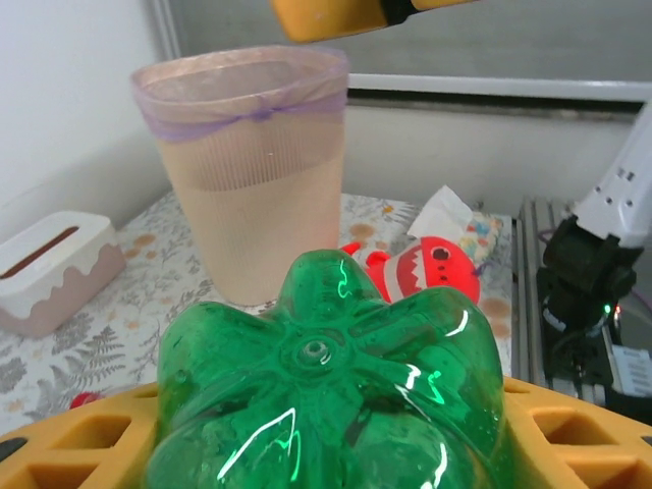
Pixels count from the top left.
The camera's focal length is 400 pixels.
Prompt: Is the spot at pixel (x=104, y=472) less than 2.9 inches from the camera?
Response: Yes.

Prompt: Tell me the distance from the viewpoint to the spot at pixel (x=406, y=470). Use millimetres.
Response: 48 millimetres.

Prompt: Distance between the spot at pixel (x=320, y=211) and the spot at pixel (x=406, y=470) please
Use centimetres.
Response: 50.6 centimetres.

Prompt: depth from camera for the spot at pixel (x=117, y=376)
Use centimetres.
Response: 49.7 centimetres.

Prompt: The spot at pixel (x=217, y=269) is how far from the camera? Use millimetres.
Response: 556 millimetres.

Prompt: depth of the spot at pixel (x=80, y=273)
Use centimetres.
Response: 58.3 centimetres.

